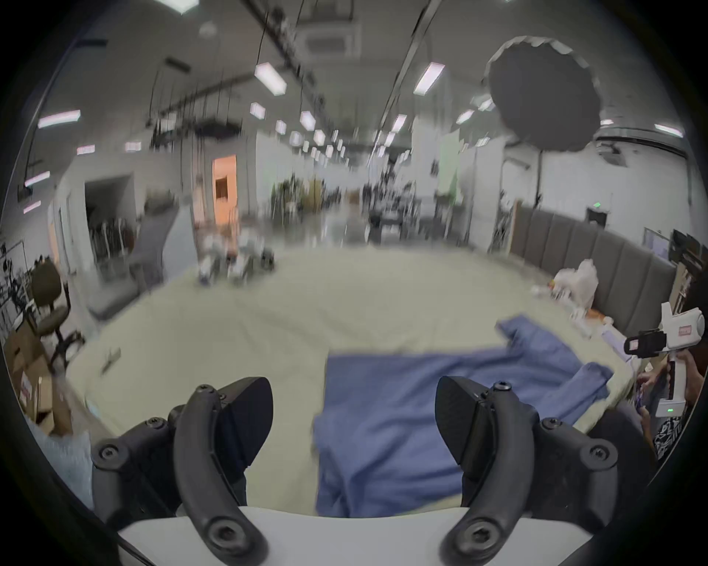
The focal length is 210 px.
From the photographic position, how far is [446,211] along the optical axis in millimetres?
4081

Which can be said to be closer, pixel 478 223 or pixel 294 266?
pixel 294 266

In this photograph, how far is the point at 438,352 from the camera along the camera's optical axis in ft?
1.373

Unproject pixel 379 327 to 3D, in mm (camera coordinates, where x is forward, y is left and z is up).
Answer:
(505, -63, -109)

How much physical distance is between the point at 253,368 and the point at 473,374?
43.9cm

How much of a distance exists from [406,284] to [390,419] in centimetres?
52.1

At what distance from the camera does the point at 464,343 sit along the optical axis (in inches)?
17.40

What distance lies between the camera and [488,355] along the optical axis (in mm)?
391

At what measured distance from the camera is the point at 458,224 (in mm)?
3783

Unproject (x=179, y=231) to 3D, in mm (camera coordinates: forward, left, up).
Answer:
(1847, 2054, 607)

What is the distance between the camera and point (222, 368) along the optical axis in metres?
0.353

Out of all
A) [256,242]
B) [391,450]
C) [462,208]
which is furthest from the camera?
[462,208]

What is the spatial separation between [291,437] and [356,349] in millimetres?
226

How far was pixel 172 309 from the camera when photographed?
0.528 meters

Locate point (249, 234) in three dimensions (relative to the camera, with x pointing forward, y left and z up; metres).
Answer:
(0.777, 0.433, 0.203)

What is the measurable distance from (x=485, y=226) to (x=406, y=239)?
1413mm

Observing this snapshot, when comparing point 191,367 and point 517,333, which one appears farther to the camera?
point 517,333

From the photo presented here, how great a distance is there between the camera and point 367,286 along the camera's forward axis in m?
0.715

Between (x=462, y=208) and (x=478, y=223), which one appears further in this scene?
(x=462, y=208)

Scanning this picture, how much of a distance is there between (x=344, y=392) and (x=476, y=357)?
0.292 metres

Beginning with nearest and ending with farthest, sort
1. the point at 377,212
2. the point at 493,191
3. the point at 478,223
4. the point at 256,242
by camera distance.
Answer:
the point at 256,242 < the point at 493,191 < the point at 478,223 < the point at 377,212

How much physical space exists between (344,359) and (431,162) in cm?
618.8

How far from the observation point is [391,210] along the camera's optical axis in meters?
4.324
